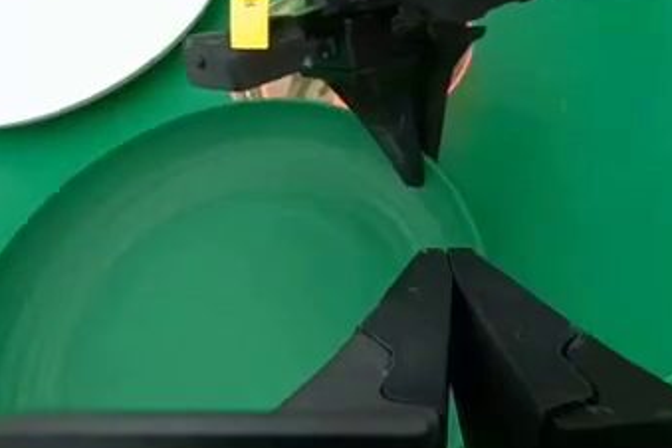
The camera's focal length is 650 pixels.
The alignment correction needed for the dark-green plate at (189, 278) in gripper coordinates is 10.9 cm to the left and 10.6 cm down.
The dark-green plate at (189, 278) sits 24.6 cm from the gripper's fingertips.
